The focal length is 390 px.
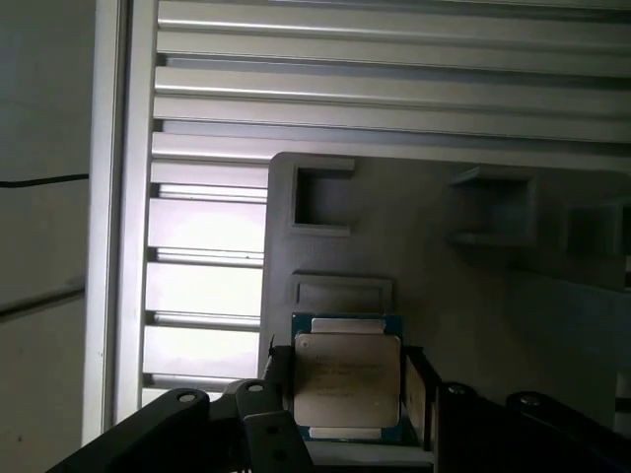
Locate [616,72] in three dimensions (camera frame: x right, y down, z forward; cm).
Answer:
(18.2, -10.2, 23.4)

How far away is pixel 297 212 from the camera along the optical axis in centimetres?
20.6

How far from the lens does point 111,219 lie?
23.8 centimetres

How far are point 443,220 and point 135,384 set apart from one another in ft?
0.70

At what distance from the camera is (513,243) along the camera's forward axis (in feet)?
0.63

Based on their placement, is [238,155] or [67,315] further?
[67,315]

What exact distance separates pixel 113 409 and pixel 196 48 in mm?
230

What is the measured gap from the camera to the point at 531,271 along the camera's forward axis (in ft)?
0.76

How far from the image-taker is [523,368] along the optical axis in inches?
9.21

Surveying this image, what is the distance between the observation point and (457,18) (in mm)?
234

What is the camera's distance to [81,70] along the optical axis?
1052 mm

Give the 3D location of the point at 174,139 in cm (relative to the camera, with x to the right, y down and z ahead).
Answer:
(-8.7, -6.2, 23.7)

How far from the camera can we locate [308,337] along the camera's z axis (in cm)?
15.4

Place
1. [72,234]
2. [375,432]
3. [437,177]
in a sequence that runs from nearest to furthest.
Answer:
[375,432] → [437,177] → [72,234]

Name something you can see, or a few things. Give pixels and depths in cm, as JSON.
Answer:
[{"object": "cpu", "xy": [347, 379], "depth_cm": 15.3}]

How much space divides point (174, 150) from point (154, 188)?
1.05 inches

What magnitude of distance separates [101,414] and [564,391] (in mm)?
286

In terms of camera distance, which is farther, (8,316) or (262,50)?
(8,316)
